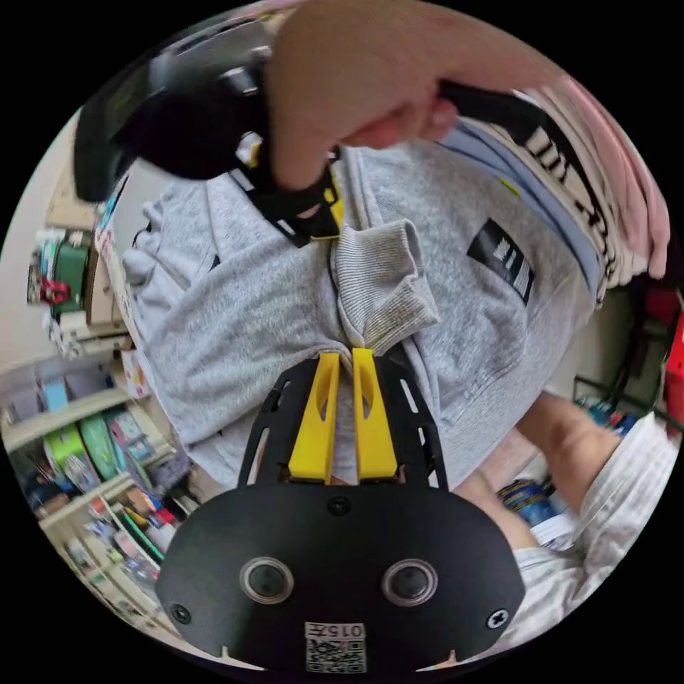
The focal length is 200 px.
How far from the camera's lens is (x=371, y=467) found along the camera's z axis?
0.204 feet

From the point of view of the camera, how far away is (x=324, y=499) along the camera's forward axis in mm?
47

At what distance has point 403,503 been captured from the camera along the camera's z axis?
0.045 metres

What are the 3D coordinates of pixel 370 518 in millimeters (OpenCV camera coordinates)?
(7, 45, 42)

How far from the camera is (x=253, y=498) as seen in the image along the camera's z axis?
4.5 centimetres

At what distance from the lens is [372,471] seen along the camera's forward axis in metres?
0.061

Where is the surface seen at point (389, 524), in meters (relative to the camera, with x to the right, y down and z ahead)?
(0.012, 0.047, 0.040)

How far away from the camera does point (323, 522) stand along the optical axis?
4.1 centimetres

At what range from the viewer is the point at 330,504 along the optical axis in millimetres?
46

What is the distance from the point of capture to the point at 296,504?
4.5 cm

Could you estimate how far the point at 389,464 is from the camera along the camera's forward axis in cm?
6.2
